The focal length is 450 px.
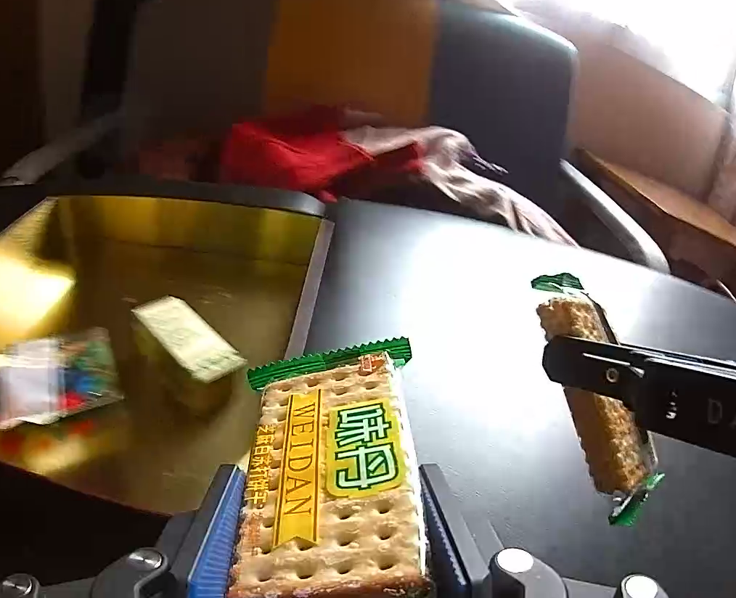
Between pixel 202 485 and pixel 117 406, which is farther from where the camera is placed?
pixel 117 406

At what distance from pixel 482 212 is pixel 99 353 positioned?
1.871ft

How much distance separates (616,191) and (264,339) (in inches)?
44.11

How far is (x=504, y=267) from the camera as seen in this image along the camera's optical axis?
0.476 m

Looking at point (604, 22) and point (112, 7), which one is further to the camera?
point (604, 22)

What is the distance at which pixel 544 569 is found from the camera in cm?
6.8

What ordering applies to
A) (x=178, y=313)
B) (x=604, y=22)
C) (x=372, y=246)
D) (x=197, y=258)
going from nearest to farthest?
(x=178, y=313) < (x=197, y=258) < (x=372, y=246) < (x=604, y=22)

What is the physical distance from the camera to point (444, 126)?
3.240ft

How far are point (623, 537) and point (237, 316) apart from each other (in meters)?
0.307

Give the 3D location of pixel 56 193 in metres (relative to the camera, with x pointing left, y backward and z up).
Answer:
(0.423, -0.498, 0.162)

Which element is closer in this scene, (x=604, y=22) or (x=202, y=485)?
(x=202, y=485)

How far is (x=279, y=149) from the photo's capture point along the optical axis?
0.745m

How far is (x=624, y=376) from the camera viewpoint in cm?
12.8

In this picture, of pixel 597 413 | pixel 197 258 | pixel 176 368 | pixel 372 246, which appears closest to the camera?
pixel 597 413

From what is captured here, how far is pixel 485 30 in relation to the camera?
3.014 feet

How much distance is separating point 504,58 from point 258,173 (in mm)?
680

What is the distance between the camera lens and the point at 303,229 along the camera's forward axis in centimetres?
36.7

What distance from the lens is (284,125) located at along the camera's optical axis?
0.881 meters

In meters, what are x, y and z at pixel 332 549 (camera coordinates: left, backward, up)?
(0.007, -0.085, -0.053)

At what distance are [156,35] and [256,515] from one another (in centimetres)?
118.6

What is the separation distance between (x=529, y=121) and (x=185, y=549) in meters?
1.127

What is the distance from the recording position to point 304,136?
33.63 inches

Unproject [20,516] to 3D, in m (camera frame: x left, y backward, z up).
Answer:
(0.181, -0.159, -0.108)
